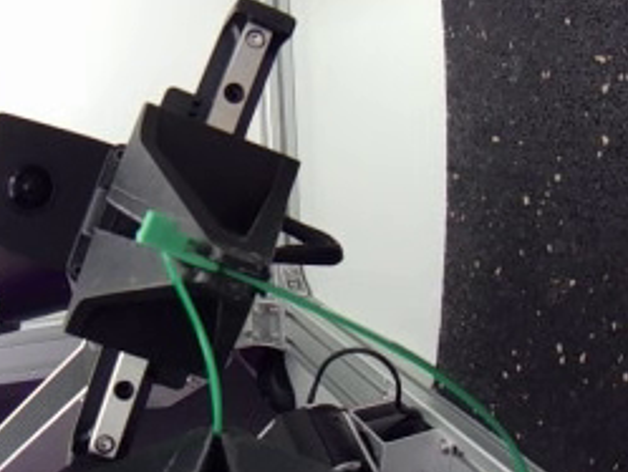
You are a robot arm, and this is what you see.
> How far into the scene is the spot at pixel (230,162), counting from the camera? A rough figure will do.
6 inches.
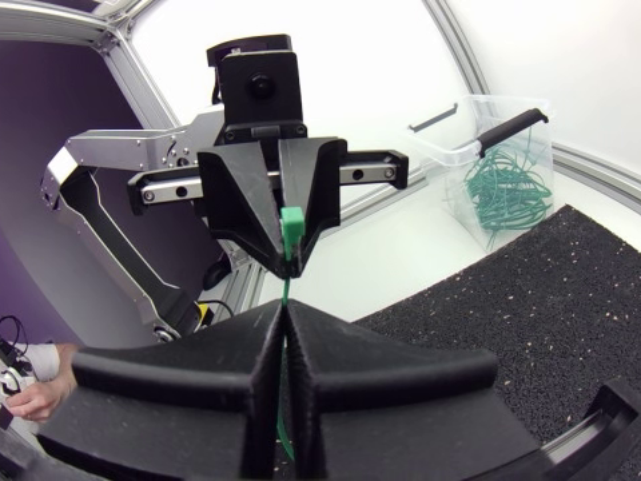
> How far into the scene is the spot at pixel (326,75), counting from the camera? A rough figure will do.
25 inches.
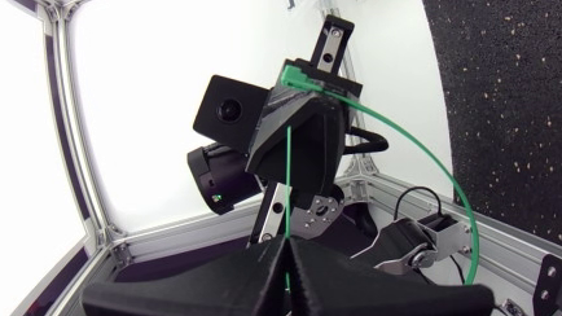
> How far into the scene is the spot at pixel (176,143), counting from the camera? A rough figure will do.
29 inches.
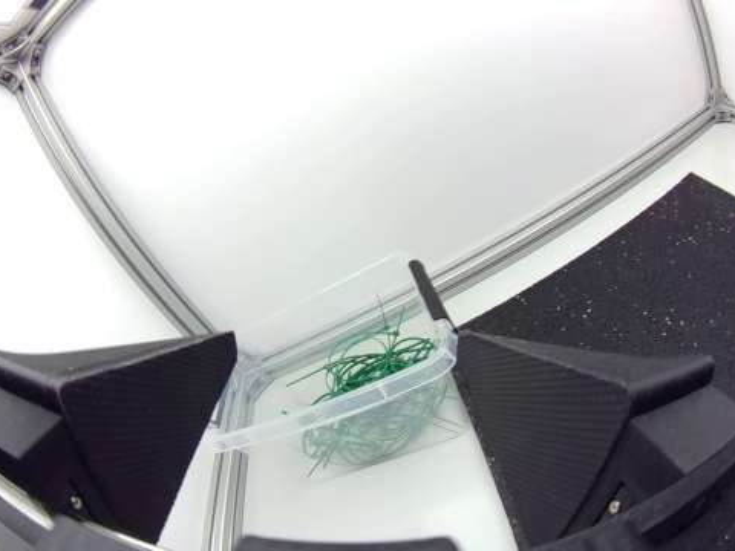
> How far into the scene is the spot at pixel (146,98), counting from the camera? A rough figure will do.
15 inches.
